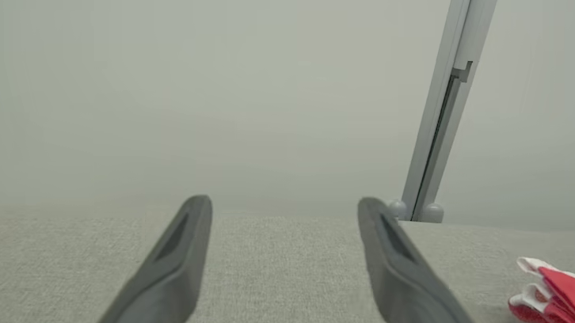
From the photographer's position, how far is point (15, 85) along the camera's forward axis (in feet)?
2.142

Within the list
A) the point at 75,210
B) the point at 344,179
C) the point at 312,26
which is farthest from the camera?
the point at 344,179

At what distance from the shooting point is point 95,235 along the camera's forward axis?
1.175 feet

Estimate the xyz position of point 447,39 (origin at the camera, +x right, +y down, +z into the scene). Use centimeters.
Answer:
(25.7, -19.5, 62.0)

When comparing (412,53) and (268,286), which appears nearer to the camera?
(268,286)

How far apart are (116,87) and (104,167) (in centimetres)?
15.3

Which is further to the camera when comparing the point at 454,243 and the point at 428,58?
the point at 428,58

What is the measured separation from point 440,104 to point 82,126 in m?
0.620

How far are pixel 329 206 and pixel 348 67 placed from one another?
0.847 feet

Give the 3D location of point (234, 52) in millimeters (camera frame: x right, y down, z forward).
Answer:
(-83, -175, 629)

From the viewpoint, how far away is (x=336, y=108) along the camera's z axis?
0.664 m

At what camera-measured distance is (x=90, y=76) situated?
64.6 centimetres

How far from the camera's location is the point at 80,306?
267 millimetres

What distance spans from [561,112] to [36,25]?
2.902 ft

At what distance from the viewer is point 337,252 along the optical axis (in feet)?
1.149

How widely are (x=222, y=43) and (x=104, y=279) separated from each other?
0.432 metres

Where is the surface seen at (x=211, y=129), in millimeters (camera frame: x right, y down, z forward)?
(-129, -57, 678)

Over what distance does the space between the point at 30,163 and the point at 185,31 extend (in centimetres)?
38.3

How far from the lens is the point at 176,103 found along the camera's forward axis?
0.661 m

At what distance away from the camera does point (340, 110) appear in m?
0.665

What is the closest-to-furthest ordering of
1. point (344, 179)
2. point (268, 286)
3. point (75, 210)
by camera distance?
1. point (268, 286)
2. point (75, 210)
3. point (344, 179)

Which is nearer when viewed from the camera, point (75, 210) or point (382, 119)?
point (75, 210)

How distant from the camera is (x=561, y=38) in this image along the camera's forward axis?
61.7cm
